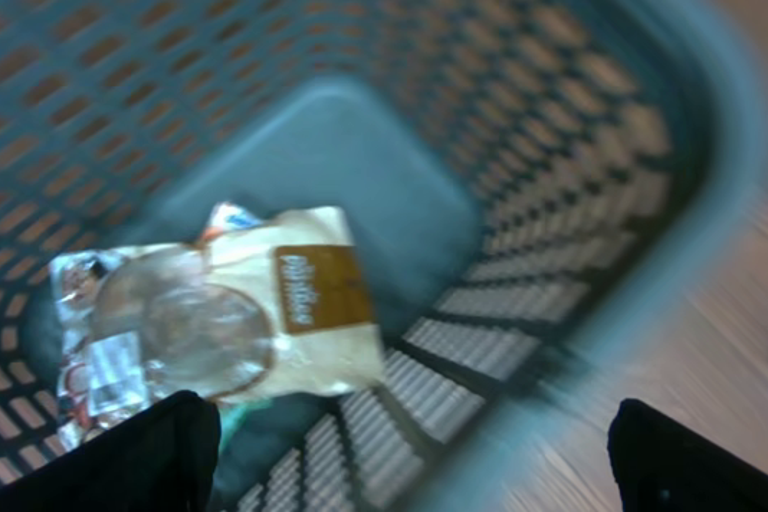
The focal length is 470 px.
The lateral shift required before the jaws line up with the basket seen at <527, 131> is 8.0 cm to the right.
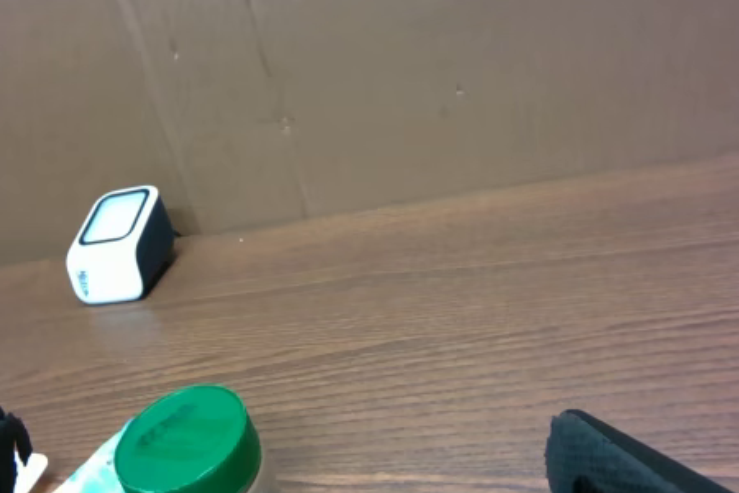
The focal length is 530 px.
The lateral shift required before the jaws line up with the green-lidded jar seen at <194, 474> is 4.3 cm to the left.
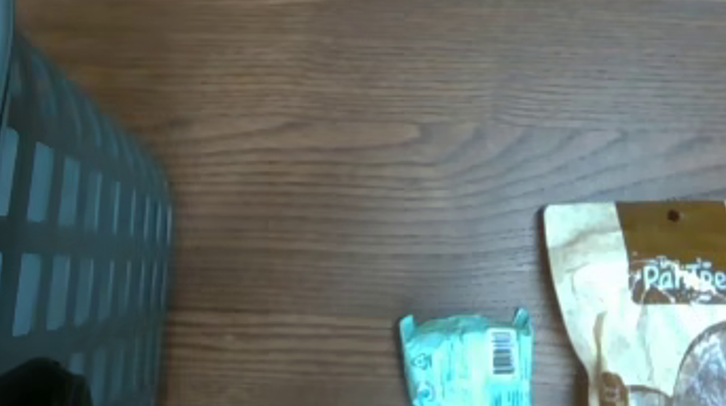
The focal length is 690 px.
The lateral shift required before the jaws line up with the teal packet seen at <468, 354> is 3.5 cm to the right.
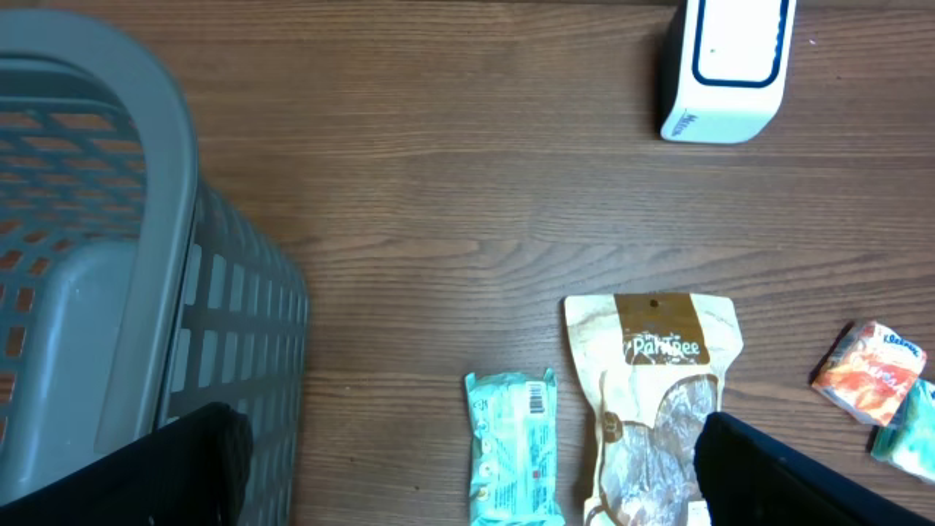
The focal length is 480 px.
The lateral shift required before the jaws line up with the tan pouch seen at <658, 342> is 15.5 cm to the right.
